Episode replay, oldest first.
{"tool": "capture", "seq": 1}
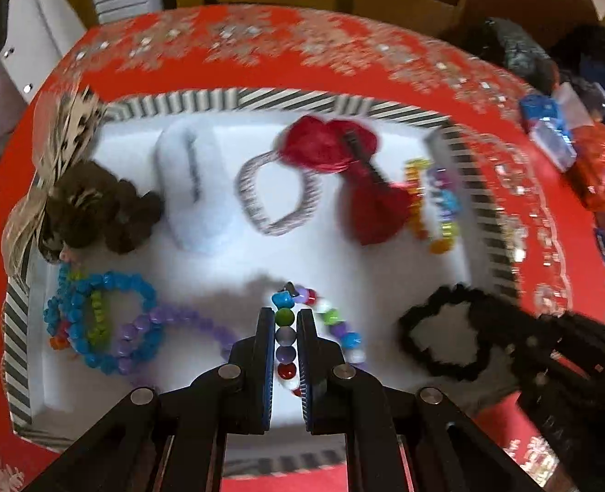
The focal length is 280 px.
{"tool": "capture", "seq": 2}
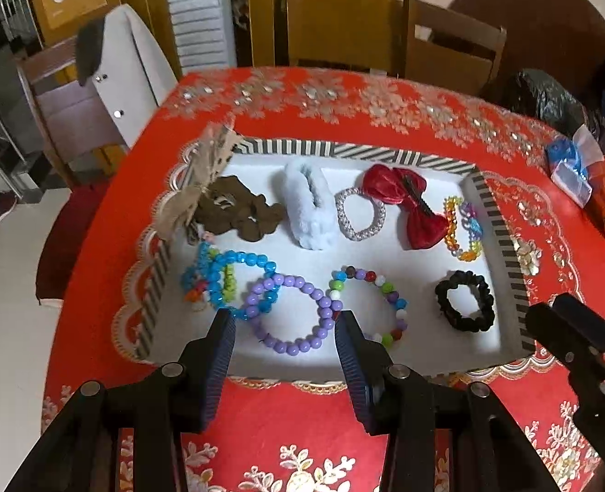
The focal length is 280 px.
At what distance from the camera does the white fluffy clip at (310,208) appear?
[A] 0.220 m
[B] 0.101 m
[A] 0.220 m
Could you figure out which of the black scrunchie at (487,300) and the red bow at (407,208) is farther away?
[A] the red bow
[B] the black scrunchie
[A] the red bow
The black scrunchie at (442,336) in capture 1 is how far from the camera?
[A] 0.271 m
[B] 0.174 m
[B] 0.174 m
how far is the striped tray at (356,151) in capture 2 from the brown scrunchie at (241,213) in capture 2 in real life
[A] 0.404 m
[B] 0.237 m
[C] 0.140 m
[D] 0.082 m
[C] 0.140 m
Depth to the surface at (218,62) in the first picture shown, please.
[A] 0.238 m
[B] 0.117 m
[A] 0.238 m
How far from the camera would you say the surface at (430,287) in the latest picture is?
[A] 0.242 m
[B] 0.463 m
[A] 0.242 m
